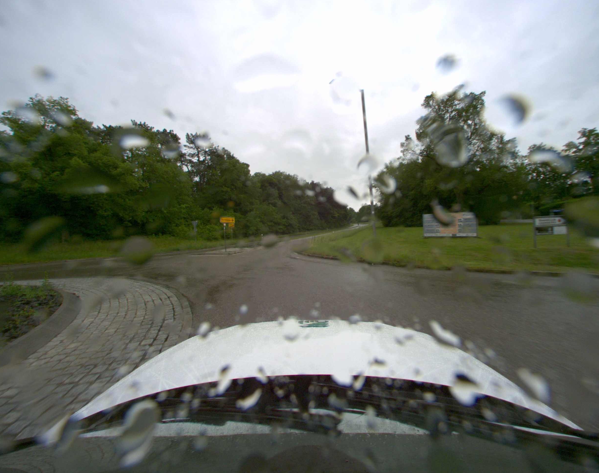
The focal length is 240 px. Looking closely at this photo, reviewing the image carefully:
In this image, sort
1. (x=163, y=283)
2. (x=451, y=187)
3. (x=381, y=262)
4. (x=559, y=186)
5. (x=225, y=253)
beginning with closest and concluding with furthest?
1. (x=163, y=283)
2. (x=381, y=262)
3. (x=225, y=253)
4. (x=451, y=187)
5. (x=559, y=186)

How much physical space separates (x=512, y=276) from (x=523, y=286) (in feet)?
4.09

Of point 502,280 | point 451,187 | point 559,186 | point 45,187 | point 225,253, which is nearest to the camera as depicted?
point 502,280

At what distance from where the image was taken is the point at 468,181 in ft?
110

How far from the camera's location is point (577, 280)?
5970mm

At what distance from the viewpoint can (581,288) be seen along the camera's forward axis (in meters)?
5.16

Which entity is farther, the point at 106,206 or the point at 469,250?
the point at 106,206

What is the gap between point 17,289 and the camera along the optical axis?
6.48 meters

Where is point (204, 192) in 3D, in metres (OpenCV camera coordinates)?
(-18.69, -8.64, 47.57)

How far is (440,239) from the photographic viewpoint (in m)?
17.1

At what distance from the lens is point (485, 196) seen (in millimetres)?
36885

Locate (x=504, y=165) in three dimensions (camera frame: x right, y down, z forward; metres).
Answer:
(30.50, -10.39, 34.29)

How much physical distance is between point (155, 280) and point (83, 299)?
2232 mm

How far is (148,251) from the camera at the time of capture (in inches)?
848

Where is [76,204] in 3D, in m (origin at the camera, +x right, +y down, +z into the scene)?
(-19.20, -2.76, 21.03)

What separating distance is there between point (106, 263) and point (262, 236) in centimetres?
2756

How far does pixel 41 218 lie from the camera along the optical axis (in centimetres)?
3138

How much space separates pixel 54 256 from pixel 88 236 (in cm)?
1153

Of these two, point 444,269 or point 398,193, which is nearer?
point 444,269

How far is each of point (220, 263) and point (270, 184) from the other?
58860mm

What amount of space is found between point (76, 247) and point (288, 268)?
2180cm

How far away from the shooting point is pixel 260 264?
38.6 feet

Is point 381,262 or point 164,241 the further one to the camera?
point 164,241
